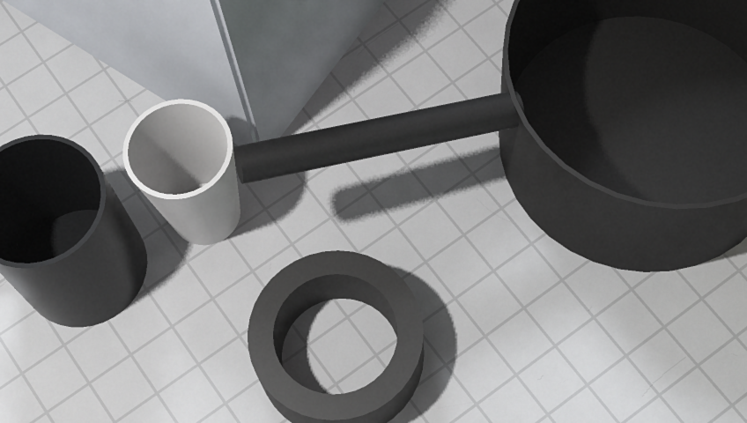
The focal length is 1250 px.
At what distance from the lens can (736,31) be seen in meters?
0.851

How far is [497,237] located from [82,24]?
0.316 m

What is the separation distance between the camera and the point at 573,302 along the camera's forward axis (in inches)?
31.89

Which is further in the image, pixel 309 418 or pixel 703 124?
pixel 703 124

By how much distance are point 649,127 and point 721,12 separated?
9.1 cm

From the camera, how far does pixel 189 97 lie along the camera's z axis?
0.839m

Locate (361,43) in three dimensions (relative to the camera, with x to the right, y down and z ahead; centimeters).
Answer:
(-0.8, -12.0, 89.0)

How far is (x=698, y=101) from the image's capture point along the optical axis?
0.857 m

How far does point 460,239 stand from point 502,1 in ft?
0.611

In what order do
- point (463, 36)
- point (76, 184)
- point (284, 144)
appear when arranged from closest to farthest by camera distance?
point (284, 144)
point (76, 184)
point (463, 36)

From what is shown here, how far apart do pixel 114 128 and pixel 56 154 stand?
0.369ft

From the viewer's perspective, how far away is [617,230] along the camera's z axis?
29.80 inches

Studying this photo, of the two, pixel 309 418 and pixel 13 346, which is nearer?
pixel 309 418

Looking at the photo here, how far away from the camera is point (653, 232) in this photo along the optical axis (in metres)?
0.747

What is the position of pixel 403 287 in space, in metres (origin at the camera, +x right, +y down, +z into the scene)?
(0.018, 0.047, 0.768)

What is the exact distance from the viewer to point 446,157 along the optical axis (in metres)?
0.854

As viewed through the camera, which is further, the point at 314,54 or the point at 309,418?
the point at 314,54

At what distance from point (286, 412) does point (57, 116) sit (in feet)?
0.916

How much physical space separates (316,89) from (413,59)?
7.2 cm

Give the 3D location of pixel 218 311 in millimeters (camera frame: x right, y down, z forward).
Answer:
(-101, 66, 818)

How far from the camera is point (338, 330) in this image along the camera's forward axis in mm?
810

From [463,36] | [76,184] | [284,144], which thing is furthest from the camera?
[463,36]

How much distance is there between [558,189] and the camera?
75.2cm
